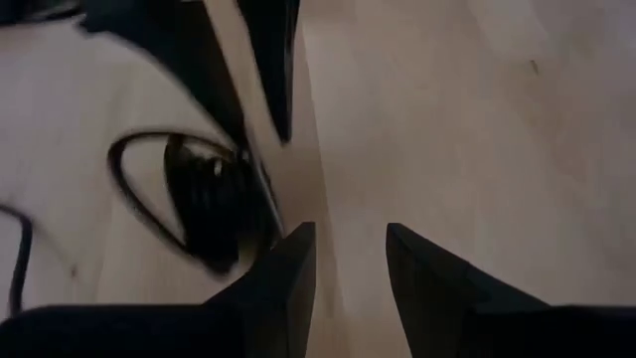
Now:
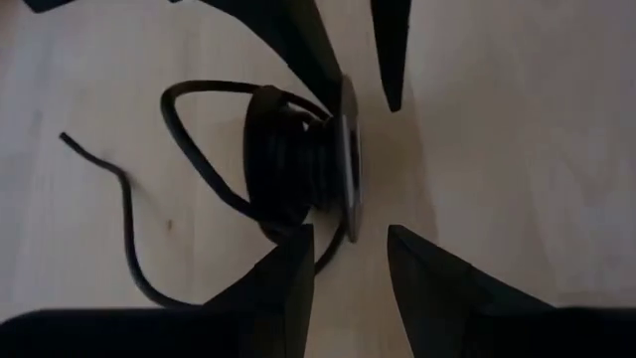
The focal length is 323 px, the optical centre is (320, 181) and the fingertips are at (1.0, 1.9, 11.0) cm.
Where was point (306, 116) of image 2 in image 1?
[217, 158]
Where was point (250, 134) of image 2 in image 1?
[172, 177]
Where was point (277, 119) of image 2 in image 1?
[193, 163]
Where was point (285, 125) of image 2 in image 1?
[201, 168]
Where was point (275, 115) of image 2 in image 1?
[192, 159]
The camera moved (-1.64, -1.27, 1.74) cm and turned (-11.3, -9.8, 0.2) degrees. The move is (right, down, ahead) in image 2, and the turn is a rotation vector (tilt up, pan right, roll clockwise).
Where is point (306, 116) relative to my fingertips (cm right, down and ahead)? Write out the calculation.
Match in image 1: (217, 158)
Lens distortion: small
With the camera's turn undone = (217, 158) rotated by (11.3, 9.8, -0.2) degrees = (273, 95)
Shift in x = 273 - 306 = -33 px
Pixels from centre = 273 - 320 = -47 px
Depth = (focal length * move right - pixels from centre * move ahead) / shift = (323 * (-1.64) - (-47) * 1.74) / (-33) = (-529.72 - (-81.78)) / (-33) = -447.94 / (-33) = 13.6 cm
Right of the camera = (x - centre x) * depth / focal length = (306 - 320) * 13.6 / 323 = -0.6 cm
Down from the camera = (y - centre y) * depth / focal length = (116 - 181) * 13.6 / 323 = -2.7 cm
Offset = (right, down, depth) - fingertips = (-0.6, -2.7, 13.6) - (1.0, 1.9, 11.0) = (-1.6, -4.6, 2.6) cm
Between the fingers? no
